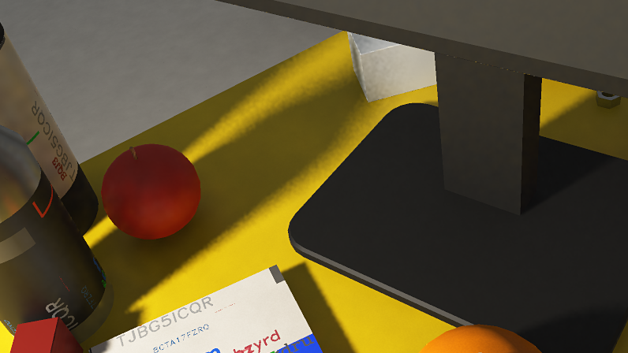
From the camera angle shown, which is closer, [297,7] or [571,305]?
[571,305]

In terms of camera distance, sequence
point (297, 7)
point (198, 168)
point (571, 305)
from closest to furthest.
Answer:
point (571, 305), point (297, 7), point (198, 168)

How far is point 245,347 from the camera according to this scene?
0.413m

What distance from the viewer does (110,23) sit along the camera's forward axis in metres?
2.753

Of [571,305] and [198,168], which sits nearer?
[571,305]

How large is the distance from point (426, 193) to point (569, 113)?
13.8cm

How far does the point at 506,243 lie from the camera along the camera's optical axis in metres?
0.438

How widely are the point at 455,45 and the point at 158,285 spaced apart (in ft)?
0.831

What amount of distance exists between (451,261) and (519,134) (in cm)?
8.9

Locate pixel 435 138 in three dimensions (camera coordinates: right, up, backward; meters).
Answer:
(0.091, 0.028, -0.521)

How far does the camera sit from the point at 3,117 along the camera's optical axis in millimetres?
446

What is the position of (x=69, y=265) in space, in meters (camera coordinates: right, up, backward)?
(-0.147, -0.054, -0.427)

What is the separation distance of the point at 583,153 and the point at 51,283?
1.169ft

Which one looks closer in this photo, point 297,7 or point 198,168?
point 297,7

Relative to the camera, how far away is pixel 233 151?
56.9 centimetres

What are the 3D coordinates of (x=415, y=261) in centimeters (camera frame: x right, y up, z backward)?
(6.4, -5.4, -44.1)

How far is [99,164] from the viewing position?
588 millimetres

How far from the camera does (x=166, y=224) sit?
0.480 meters

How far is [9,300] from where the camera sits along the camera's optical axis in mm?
414

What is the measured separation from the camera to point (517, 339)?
12.91 inches

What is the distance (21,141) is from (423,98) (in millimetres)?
313

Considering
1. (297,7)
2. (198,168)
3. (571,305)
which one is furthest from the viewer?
(198,168)

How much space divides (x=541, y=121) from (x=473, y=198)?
0.342 ft
